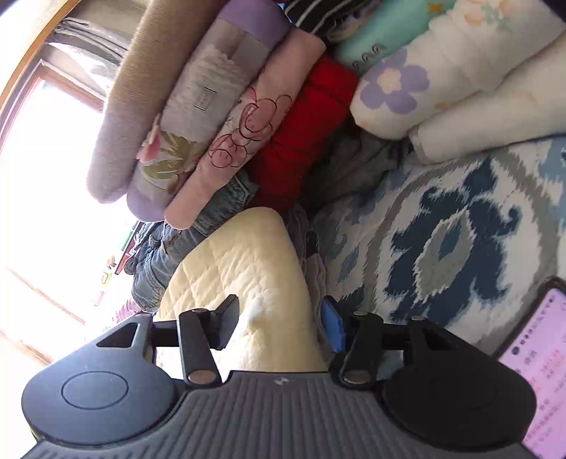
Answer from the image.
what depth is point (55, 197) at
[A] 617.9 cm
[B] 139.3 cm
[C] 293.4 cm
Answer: [B] 139.3 cm
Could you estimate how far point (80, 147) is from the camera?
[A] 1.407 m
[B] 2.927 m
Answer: [A] 1.407 m
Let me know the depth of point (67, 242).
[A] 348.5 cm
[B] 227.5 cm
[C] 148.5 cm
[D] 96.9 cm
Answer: [C] 148.5 cm
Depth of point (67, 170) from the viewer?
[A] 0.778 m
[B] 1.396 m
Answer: [B] 1.396 m
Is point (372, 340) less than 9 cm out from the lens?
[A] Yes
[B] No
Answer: [A] Yes
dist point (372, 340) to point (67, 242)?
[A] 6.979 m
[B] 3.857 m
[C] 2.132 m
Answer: [C] 2.132 m
